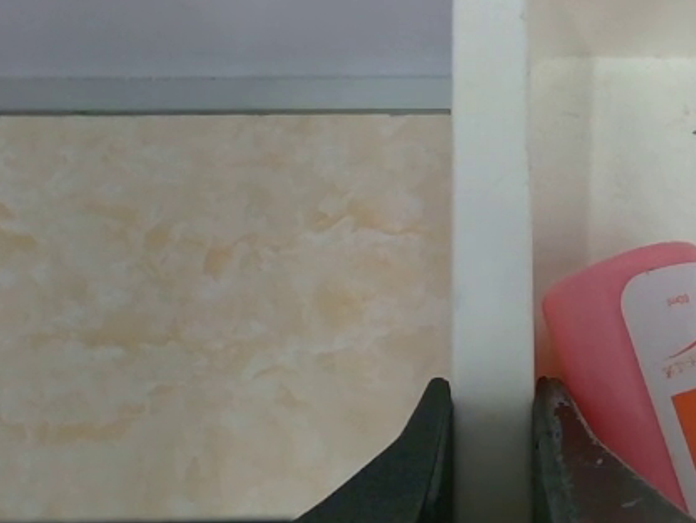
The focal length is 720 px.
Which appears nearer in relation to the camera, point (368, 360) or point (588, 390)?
point (588, 390)

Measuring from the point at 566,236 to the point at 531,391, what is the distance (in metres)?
0.05

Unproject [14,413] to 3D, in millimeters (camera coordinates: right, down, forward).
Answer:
(-175, 82, 426)

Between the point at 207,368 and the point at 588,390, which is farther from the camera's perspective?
the point at 207,368

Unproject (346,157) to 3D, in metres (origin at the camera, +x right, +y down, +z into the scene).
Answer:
(0.001, -0.060, 0.435)

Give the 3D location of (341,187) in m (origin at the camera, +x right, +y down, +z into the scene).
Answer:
(-0.002, -0.042, 0.431)

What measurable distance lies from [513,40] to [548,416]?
72mm

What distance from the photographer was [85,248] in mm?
447

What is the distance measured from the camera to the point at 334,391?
397 mm

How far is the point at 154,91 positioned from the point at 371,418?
0.25 metres

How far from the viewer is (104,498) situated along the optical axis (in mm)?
403

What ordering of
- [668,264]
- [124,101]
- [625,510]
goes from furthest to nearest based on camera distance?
[124,101]
[668,264]
[625,510]

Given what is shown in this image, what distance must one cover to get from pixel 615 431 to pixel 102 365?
0.35 m

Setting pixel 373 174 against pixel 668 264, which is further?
pixel 373 174

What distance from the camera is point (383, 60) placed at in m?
0.45

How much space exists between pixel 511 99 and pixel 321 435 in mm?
289

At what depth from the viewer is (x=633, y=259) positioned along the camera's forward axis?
0.420 feet

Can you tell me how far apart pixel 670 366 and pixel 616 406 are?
0.01 meters

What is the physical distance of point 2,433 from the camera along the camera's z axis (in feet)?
1.39

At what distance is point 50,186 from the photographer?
462 mm

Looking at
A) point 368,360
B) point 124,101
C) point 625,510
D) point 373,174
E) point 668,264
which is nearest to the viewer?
point 625,510

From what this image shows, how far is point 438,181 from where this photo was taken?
42.1cm

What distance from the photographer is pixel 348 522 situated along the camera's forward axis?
3.04 inches
